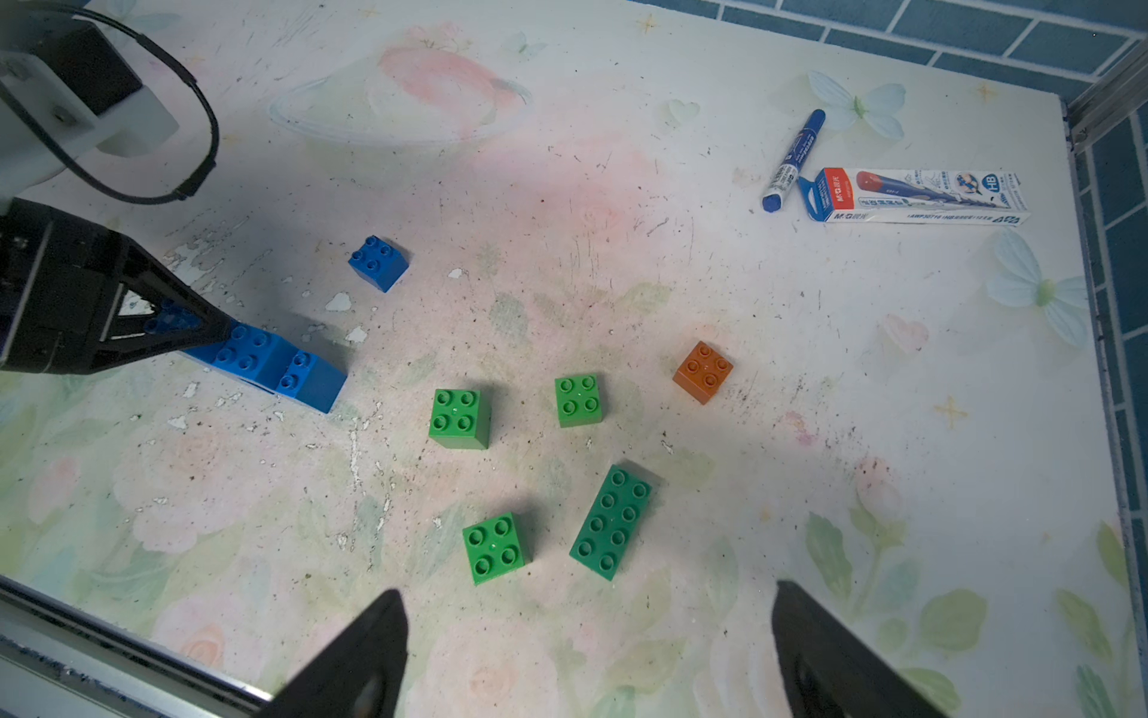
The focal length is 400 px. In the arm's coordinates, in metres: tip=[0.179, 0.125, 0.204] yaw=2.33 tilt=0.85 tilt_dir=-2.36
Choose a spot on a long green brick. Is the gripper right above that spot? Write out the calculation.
Long green brick: at (610, 523)
Where the gripper would land: (585, 565)
Gap right in the image ≈ 0.017 m
Gap up in the image ≈ 0.024 m
Image right, in the arm's axes = (cos(yaw), sin(yaw)) = (cos(2.33), sin(2.33)) = (-0.688, 0.725)
Image up, in the arm's axes = (-sin(yaw), cos(yaw)) = (-0.725, -0.688)
Move = gap right * image right + gap up * image up = 0.017 * (-0.688, 0.725) + 0.024 * (-0.725, -0.688) = (-0.029, -0.004) m
Goal = tip + move = (0.179, 0.125) + (-0.029, -0.004) = (0.150, 0.121) m
Length of the move = sqrt((-0.029)^2 + (-0.004)^2) = 0.029 m
Lined up (within 0.02 m)? 0.029 >= 0.02, so no
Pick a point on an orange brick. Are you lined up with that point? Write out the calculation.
Orange brick: at (704, 370)
Where the gripper would land: (585, 565)
Gap right in the image ≈ 0.089 m
Gap up in the image ≈ 0.125 m
Image right, in the arm's axes = (cos(yaw), sin(yaw)) = (cos(2.33), sin(2.33)) = (-0.688, 0.725)
Image up, in the arm's axes = (-sin(yaw), cos(yaw)) = (-0.725, -0.688)
Move = gap right * image right + gap up * image up = 0.089 * (-0.688, 0.725) + 0.125 * (-0.725, -0.688) = (-0.152, -0.021) m
Goal = tip + move = (0.179, 0.125) + (-0.152, -0.021) = (0.027, 0.104) m
Length of the move = sqrt((-0.152)^2 + (-0.021)^2) = 0.153 m
Lined up (within 0.02 m)? 0.153 >= 0.02, so no
